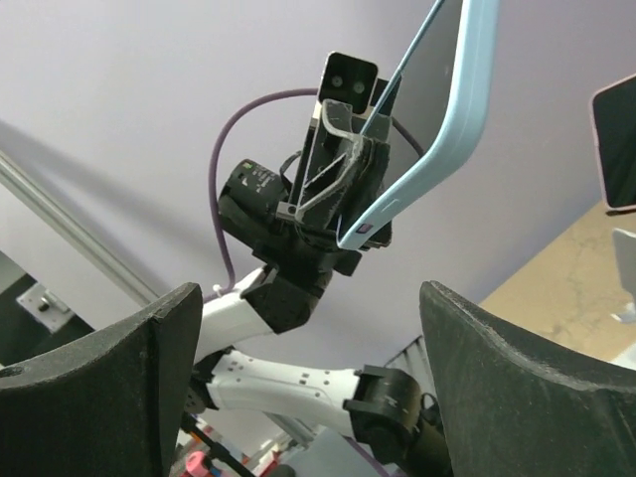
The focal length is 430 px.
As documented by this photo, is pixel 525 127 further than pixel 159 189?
No

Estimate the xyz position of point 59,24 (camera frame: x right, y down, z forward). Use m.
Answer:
(-0.416, -0.344, 0.689)

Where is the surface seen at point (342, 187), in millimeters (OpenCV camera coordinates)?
(13, -28, 236)

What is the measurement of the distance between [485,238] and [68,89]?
749 millimetres

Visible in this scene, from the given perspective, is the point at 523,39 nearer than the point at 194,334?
No

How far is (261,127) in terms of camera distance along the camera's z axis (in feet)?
2.341

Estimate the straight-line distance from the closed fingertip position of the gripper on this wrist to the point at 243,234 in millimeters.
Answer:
256

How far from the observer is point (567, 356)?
84 mm

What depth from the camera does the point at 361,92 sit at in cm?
34.3

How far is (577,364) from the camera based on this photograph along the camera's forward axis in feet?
0.254

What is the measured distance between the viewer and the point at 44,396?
6.1 cm

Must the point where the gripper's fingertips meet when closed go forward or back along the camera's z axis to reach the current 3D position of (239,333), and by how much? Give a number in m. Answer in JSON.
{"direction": "forward", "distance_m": 0.318}

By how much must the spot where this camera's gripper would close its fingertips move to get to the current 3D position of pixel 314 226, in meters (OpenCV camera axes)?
(0.000, -0.026, 0.128)

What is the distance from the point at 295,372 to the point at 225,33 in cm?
52.5

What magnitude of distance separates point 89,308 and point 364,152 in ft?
3.102

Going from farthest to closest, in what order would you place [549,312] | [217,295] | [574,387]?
[549,312] > [217,295] > [574,387]

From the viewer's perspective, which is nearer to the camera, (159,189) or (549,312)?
(549,312)

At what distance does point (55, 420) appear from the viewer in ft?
0.209

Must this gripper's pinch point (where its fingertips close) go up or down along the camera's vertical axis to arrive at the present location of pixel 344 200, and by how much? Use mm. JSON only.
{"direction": "up", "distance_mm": 39}

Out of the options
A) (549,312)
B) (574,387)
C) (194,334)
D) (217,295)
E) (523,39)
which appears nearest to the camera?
(574,387)

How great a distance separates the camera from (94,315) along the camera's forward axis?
3.183 feet

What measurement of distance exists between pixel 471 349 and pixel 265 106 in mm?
661

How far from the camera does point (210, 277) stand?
2.588ft

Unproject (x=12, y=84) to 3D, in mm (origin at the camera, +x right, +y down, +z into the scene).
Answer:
(-514, -258, 718)

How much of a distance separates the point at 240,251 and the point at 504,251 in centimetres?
45.8

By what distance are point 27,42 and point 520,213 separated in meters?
0.862

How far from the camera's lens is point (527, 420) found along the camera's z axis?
0.076 metres
